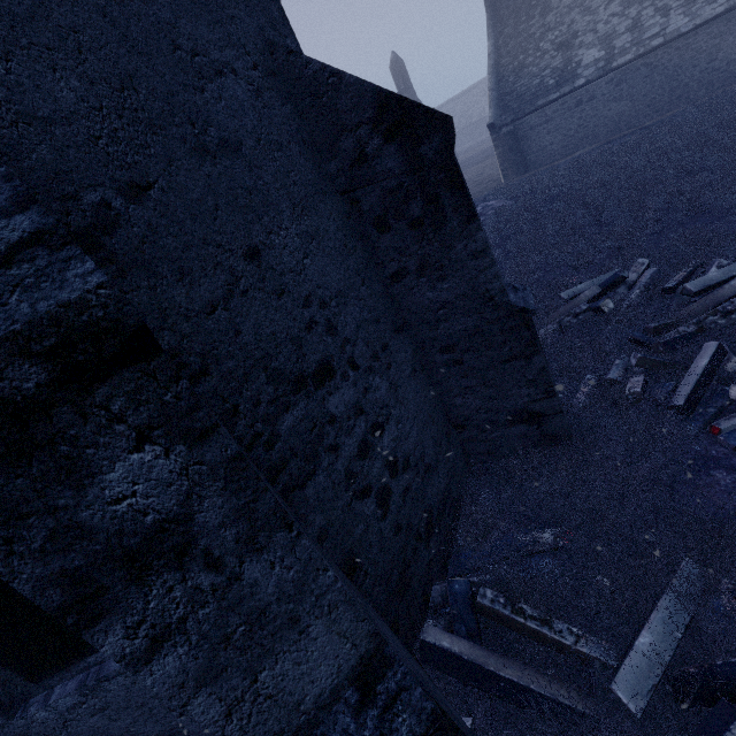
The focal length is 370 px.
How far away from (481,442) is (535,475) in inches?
29.2

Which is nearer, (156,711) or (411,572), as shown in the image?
(156,711)

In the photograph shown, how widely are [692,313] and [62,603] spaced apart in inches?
276

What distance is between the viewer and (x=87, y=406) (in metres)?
0.97

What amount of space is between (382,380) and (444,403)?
126 cm

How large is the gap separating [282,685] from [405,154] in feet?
11.5

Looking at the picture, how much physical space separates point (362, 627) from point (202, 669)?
0.60m

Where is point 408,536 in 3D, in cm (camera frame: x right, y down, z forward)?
(39, 162, 354)

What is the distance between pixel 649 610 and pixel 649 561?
0.43 meters

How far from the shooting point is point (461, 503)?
450cm

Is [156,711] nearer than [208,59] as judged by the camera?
No

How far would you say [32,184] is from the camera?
1.61 m

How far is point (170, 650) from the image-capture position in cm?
116

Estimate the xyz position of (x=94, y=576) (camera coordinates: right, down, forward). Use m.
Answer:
(-0.77, 0.59, 1.03)

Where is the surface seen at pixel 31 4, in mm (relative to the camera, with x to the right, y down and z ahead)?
(-1542, -1669, 1688)

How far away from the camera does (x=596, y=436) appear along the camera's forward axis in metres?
4.23

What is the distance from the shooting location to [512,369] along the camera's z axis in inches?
159

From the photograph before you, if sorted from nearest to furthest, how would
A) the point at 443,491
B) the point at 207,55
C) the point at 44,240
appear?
1. the point at 44,240
2. the point at 207,55
3. the point at 443,491

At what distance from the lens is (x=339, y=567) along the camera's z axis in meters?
2.77

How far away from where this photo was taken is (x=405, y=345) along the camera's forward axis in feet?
12.9

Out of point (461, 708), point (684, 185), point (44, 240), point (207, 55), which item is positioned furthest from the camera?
point (684, 185)

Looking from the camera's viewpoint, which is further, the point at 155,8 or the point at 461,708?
the point at 461,708

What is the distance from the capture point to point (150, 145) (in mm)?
2037
